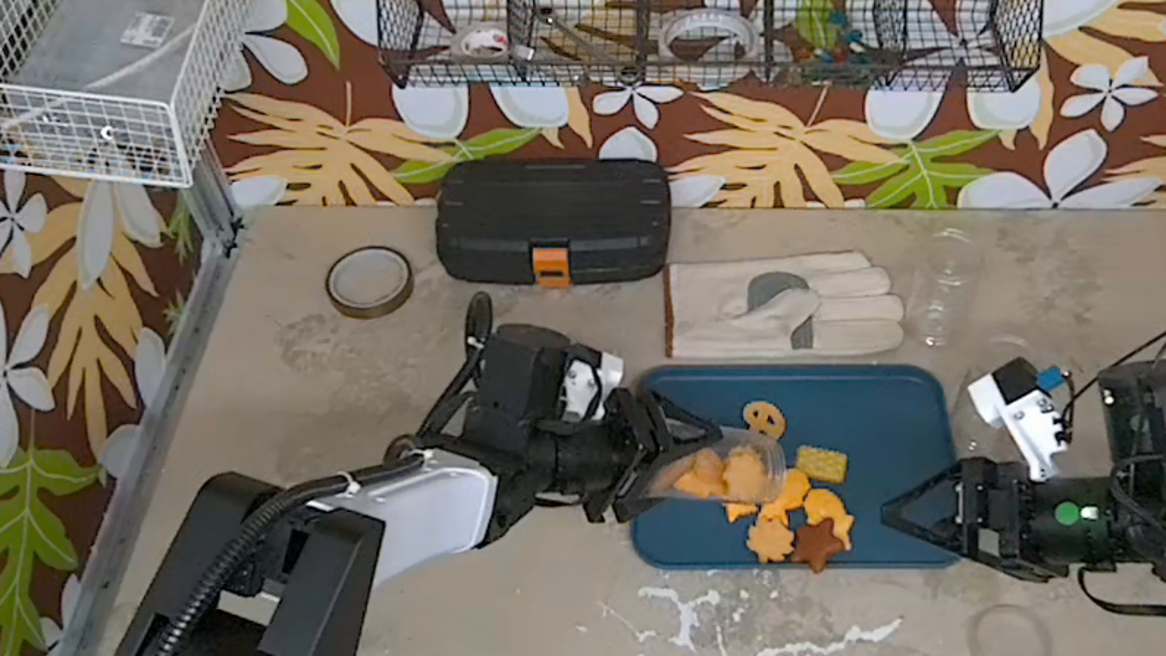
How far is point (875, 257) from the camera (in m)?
1.196
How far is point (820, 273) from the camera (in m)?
1.171
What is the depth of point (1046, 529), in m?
0.705
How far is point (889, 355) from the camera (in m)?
1.110
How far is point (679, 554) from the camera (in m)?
0.956
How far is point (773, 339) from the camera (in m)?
1.109
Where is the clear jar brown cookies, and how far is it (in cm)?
(942, 300), 111.5 cm
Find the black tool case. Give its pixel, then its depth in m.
(538, 223), 1.156 m
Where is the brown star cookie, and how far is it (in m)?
(820, 543), 0.954 m
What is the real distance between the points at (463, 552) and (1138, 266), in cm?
87.6
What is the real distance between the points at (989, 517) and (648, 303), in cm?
53.4
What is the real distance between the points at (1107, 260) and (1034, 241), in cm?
8.3
